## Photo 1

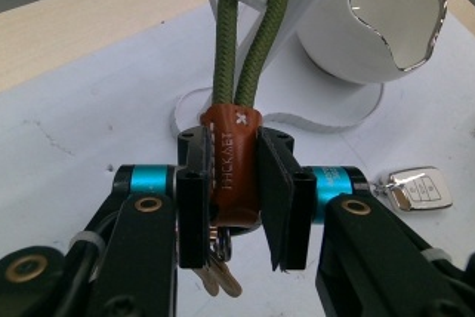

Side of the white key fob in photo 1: right.
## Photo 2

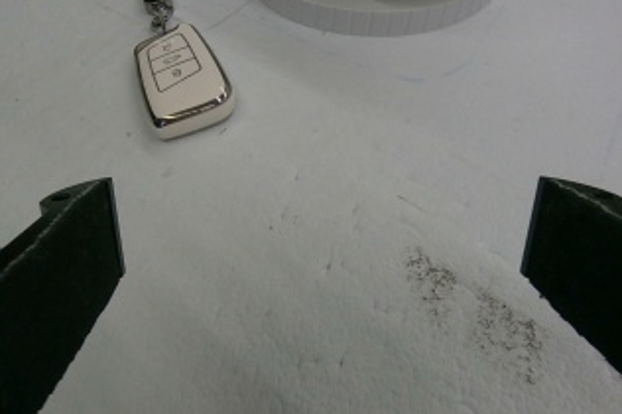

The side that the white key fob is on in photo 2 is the left.
